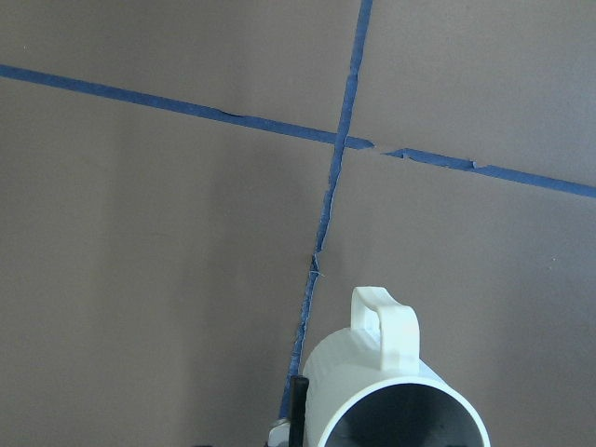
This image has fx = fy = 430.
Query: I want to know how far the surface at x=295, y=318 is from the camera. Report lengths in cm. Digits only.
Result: 39.9
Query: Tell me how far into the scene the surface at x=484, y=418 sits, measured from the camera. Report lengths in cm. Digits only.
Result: 41.8
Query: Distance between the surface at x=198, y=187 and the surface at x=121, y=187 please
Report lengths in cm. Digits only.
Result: 6.7
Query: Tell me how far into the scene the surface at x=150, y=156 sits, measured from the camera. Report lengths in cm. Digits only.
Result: 38.0
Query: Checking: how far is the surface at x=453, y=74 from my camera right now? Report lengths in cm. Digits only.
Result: 38.9
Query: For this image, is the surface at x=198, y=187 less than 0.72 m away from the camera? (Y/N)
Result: Y
